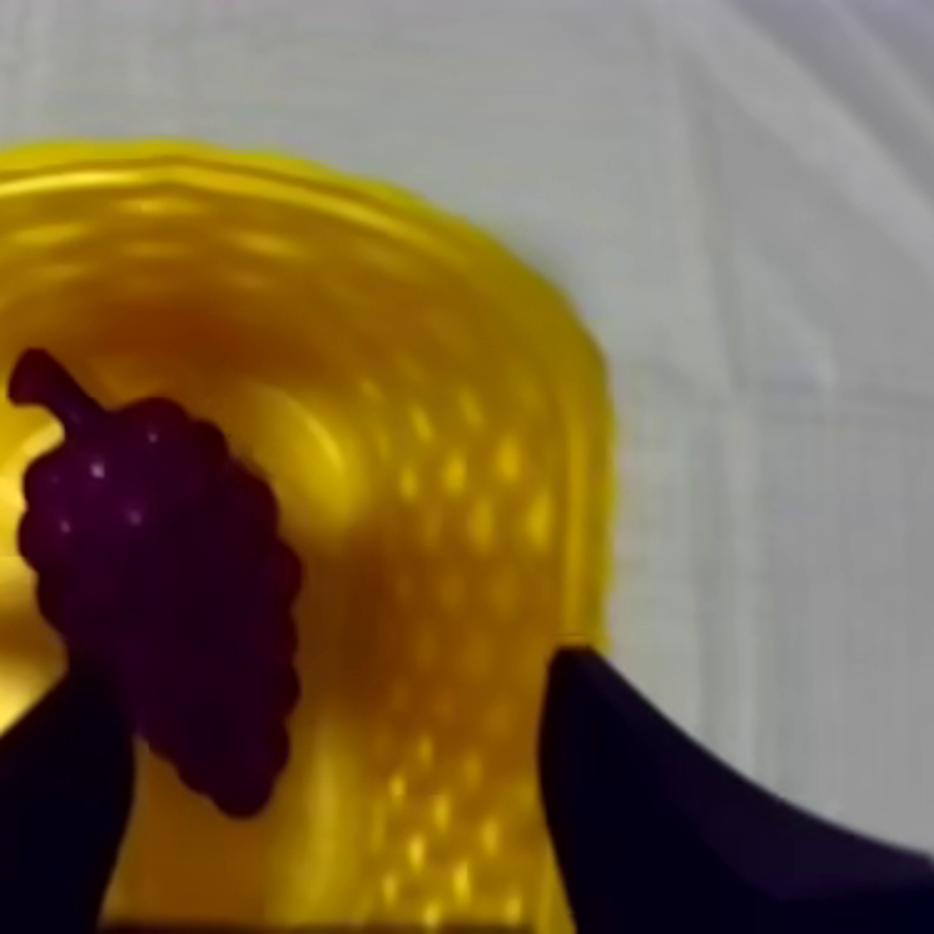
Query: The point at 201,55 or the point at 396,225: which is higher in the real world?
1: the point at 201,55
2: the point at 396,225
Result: 2
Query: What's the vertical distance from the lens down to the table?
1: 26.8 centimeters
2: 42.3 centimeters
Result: 1
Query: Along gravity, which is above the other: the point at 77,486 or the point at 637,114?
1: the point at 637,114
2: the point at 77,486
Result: 2
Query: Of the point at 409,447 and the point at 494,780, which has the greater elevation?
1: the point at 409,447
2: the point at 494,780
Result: 2
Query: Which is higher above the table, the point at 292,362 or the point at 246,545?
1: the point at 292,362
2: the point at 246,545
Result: 2
